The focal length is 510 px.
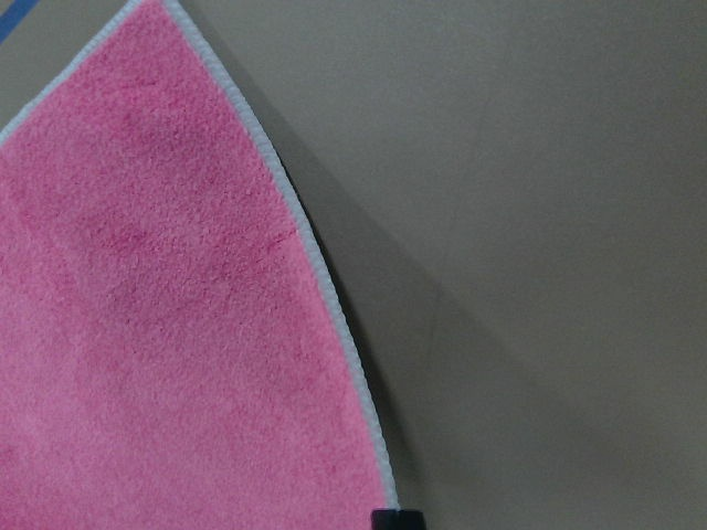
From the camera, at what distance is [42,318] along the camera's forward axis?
0.22m

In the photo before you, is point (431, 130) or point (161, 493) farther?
point (161, 493)

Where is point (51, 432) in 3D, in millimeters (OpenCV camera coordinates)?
(-137, 77, 230)

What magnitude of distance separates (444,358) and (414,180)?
0.218 feet

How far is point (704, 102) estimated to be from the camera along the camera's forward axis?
0.524ft

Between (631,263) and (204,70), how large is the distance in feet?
0.56

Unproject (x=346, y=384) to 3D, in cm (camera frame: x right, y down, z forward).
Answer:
(-0.3, 4.6, 19.3)

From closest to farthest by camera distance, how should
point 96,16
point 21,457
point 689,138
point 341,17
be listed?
point 689,138, point 341,17, point 96,16, point 21,457

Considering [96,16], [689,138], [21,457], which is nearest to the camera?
[689,138]

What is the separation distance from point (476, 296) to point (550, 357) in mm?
33

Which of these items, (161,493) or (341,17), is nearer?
(341,17)

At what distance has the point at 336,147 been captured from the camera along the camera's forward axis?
19.0 centimetres

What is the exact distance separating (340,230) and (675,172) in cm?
11.4

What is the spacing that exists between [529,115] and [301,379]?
126 millimetres

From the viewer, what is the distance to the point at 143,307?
0.668 feet

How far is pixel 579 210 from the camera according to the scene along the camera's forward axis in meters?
0.17

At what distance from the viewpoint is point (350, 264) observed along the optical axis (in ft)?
0.63

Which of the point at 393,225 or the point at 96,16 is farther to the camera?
the point at 96,16

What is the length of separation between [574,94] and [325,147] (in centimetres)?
8.8

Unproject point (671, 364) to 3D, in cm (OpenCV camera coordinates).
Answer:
(10.6, 3.4, 17.0)

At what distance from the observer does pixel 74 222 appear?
209mm

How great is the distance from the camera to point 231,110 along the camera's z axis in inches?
7.73

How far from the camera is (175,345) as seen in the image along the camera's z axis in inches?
7.97
